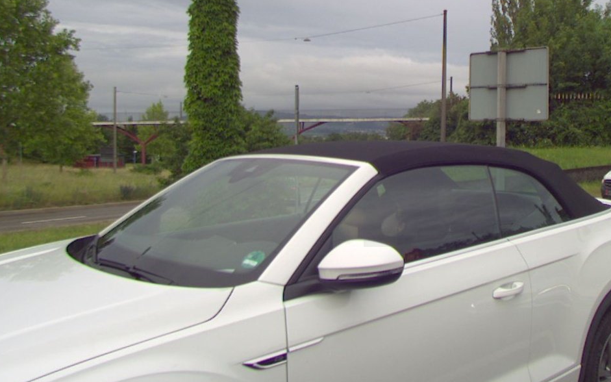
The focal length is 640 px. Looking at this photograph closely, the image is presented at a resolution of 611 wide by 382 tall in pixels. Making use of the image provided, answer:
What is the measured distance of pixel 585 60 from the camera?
3144cm

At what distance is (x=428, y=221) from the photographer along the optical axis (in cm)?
404

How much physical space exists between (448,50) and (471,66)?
93.0 feet

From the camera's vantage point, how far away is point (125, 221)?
3298mm

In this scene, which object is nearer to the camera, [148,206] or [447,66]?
[148,206]

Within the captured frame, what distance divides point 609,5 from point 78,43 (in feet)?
104

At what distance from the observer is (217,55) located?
14.4m

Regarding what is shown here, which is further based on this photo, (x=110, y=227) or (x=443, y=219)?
(x=443, y=219)

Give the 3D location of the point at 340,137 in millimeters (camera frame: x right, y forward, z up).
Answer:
(189, 3346, 268)

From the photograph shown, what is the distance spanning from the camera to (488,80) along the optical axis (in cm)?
1407

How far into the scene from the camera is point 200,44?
14332mm

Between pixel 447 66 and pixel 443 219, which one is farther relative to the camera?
pixel 447 66

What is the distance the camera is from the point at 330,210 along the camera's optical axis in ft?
13.3

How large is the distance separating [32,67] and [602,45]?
2779cm

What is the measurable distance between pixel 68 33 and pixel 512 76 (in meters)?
24.2

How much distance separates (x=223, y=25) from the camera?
1434 centimetres

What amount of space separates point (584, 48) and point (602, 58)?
9.34ft

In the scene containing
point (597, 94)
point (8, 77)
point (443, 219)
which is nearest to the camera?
point (443, 219)

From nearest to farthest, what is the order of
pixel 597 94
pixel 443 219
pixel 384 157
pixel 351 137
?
1. pixel 384 157
2. pixel 351 137
3. pixel 443 219
4. pixel 597 94

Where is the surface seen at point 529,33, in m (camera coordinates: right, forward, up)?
(13.74, 37.77, 9.27)

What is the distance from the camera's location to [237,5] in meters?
14.8

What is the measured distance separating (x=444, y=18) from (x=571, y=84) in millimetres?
10141

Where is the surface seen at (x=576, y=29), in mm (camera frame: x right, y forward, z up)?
(14374, 32374, 8202)
